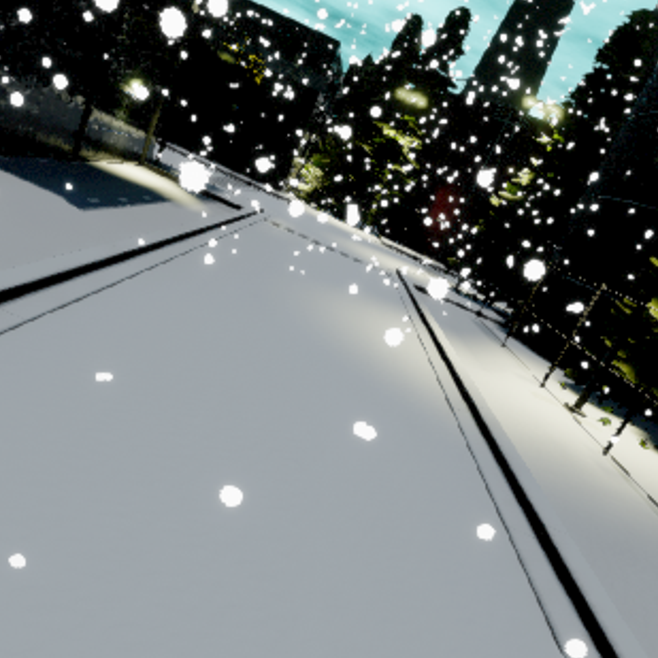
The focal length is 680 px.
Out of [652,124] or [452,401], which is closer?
[452,401]

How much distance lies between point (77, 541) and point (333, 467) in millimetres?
3945

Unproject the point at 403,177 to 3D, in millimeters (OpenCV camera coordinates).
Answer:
(5698, -11395, 58225)

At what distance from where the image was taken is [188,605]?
4.46 m

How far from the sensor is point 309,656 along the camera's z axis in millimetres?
4504

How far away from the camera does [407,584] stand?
6112mm

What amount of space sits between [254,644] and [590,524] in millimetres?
7975

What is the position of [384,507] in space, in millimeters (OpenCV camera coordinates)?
(630, 2063, 7604)

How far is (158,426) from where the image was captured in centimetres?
706

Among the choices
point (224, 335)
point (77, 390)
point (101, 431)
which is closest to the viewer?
point (101, 431)

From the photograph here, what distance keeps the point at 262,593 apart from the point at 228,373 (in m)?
5.04

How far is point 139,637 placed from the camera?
156 inches

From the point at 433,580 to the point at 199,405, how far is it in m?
3.44

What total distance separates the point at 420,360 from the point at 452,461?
6.60 meters

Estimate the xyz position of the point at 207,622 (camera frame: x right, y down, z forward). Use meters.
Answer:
(-0.83, 2.03, 4.38)

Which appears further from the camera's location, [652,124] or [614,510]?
[652,124]

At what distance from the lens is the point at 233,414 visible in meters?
8.31

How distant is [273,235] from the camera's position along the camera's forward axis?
94.4 ft

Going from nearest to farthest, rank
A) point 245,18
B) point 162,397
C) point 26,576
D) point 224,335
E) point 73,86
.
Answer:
point 26,576
point 162,397
point 224,335
point 73,86
point 245,18

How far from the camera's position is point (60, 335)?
27.3 ft

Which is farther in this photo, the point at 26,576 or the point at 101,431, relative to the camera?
the point at 101,431

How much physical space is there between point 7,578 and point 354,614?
271cm

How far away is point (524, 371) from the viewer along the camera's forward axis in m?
22.0
